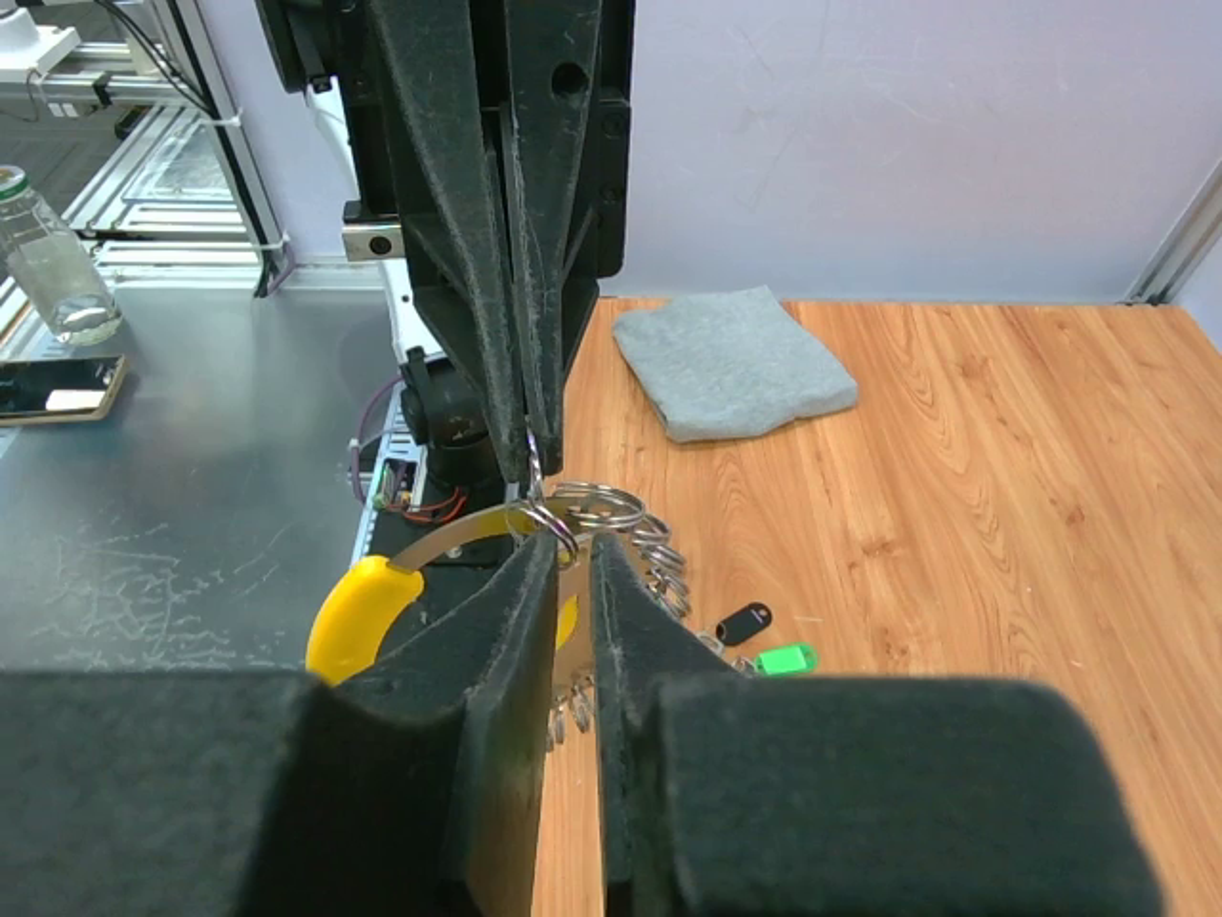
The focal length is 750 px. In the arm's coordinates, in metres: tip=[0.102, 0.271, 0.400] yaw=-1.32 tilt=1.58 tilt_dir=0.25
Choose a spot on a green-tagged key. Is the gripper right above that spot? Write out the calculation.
Green-tagged key: pixel (787, 660)
Going straight down, the gripper lands at: (564, 907)
Gap right in the image ≈ 0.159 m
Gap up in the image ≈ 0.160 m
Image right, in the arm's axes = (cos(yaw), sin(yaw)) = (cos(-1.32), sin(-1.32)) = (0.248, -0.969)
Image up, in the arm's axes = (-sin(yaw), cos(yaw)) = (0.969, 0.248)
Move = gap right · image right + gap up · image up = 0.159 · (0.248, -0.969) + 0.160 · (0.969, 0.248) = (0.194, -0.114) m
New position = tip + move = (0.102, 0.271) + (0.194, -0.114) = (0.296, 0.157) m
Length of the move = √(0.194² + (-0.114)²) = 0.225 m
Lined up (within 0.02 m)? 0.225 ≥ 0.02, so no
